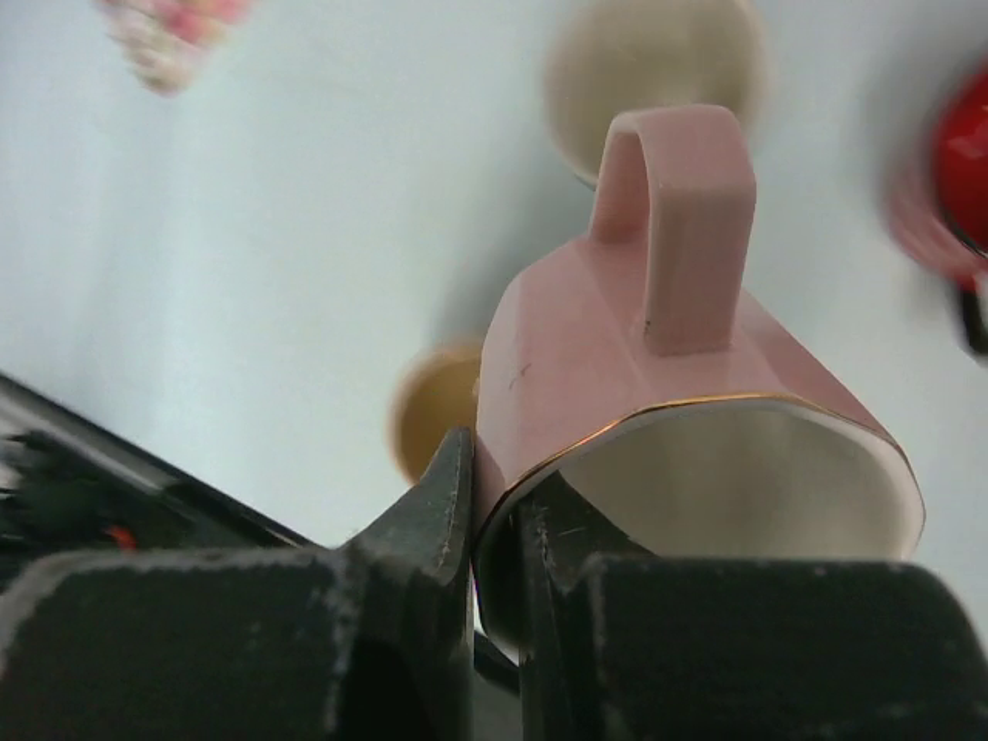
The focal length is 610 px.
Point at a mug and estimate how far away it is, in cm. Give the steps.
Location: (625, 54)
Edge pixels: (545, 110), (759, 30)
Span in the image = √((759 − 545)² + (110 − 30)²) = 228 px
True span ≈ 8.3 cm
Depth = focal length × true span ÷ span in the image = 610 × 8.3 ÷ 228 = 22.2 cm
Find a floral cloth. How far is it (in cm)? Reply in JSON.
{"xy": [165, 37], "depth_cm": 43.4}
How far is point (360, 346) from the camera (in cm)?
40.6
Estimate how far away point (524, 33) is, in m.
0.345
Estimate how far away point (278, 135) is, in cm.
41.1
